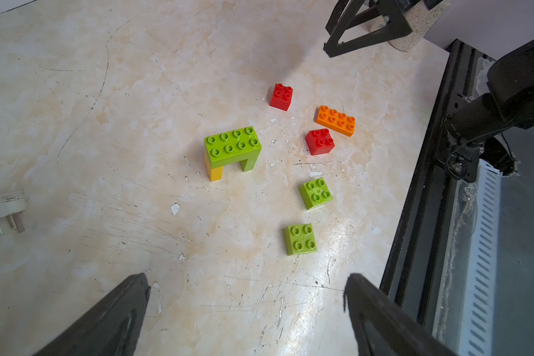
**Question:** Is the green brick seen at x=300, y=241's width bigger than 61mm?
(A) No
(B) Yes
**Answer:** A

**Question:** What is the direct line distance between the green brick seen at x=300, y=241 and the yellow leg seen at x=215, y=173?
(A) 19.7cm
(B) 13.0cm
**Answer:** B

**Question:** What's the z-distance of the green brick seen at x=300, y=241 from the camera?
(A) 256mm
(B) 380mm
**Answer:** A

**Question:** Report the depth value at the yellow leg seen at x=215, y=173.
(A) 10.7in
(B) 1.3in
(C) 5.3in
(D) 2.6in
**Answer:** A

